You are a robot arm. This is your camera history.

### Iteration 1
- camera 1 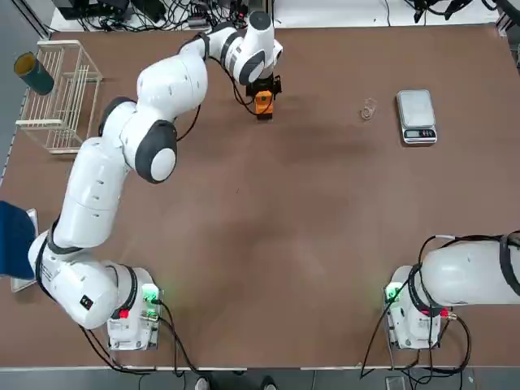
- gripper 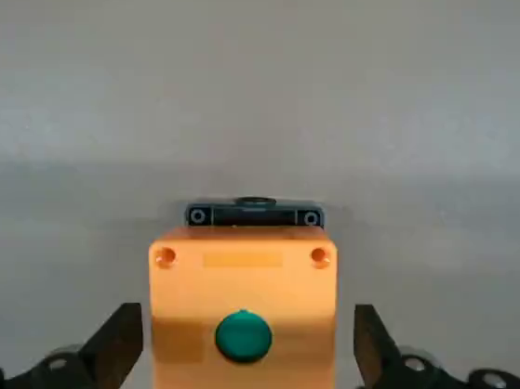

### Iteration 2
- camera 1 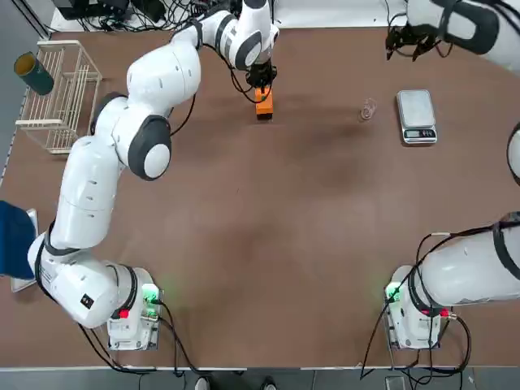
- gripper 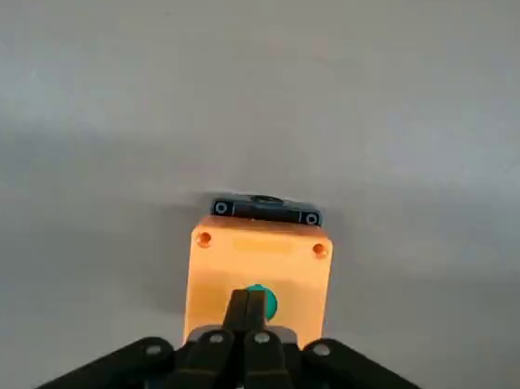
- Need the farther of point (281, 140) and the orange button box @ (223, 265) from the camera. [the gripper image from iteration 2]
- point (281, 140)
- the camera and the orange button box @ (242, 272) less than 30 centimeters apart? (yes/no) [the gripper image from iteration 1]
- yes
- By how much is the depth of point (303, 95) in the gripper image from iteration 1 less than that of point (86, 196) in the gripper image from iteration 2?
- 4.7 centimeters
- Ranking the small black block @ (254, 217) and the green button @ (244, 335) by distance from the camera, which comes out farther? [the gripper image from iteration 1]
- the small black block
